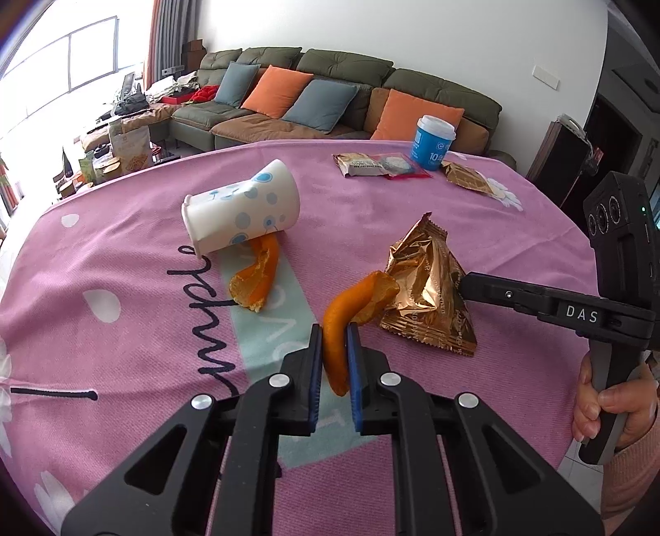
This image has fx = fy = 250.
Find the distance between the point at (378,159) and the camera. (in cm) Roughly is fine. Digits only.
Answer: 31
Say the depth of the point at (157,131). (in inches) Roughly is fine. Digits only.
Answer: 61
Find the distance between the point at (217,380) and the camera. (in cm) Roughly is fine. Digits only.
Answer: 11
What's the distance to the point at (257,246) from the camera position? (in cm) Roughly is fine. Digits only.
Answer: 16
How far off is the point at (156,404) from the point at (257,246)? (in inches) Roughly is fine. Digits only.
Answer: 5
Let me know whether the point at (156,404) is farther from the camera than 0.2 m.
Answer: no
